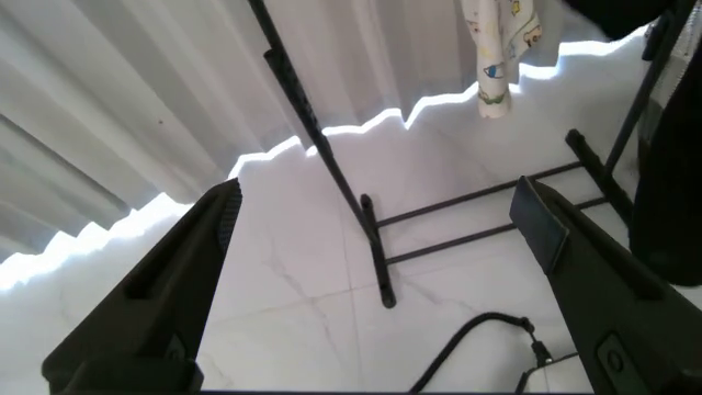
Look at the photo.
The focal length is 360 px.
Is the surface at (456, 374) nearer than 500mm to the camera or not?
No.
Tell me the distance from the viewpoint to the surface at (29, 72). Report lengths in mm.
952
What depth would a depth sensor at the camera report for the surface at (380, 153) in mm?
1389
Distance of the surface at (363, 307) from the lens in mm?
1086
At what distance from the camera does the surface at (227, 356) appear in mm?
1113
Checking: how far is the surface at (257, 333) from the surface at (380, 153) in mm?
776
Say the depth of the surface at (140, 98). Report lengths in mm.
1126
Need depth of the surface at (257, 333) from the camera. Report lengths in mm.
1130
